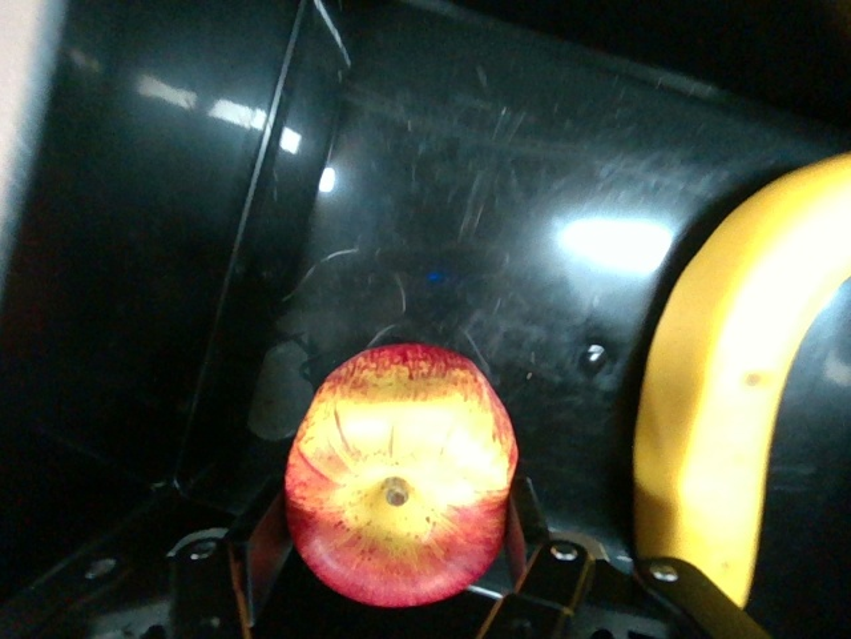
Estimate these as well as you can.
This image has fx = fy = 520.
> How much jaw opening does the apple at <403, 462> require in centimeters? Reply in plain English.
roughly 5.8 cm
> Is it the banana at <746, 300> or the apple at <403, 462> that's farther from the camera? Reply in plain English.
Probably the banana.
